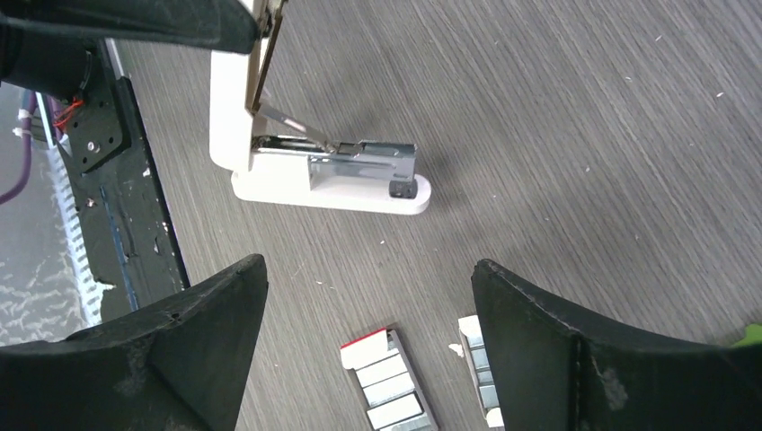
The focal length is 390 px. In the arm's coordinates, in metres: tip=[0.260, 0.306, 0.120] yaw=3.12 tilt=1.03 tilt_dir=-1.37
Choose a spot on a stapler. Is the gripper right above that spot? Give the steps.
Stapler: at (308, 170)
Going straight down, the gripper lands at: (428, 266)
Offset right in the picture ~ -0.040 m
Offset up in the picture ~ 0.046 m
Picture right, in the arm's axes = (cos(yaw), sin(yaw)) = (cos(3.12), sin(3.12)) = (-1.000, 0.022)
Picture up, in the arm's axes = (-sin(yaw), cos(yaw)) = (-0.022, -1.000)
Move = offset right * picture right + offset up * picture up = -0.040 * (-1.000, 0.022) + 0.046 * (-0.022, -1.000) = (0.039, -0.047) m
New position = tip + move = (0.260, 0.306) + (0.039, -0.047) = (0.299, 0.259) m
Distance to move = sqrt(0.039**2 + (-0.047)**2) = 0.061 m
Lined up (within 0.02 m)? 0.061 >= 0.02, so no
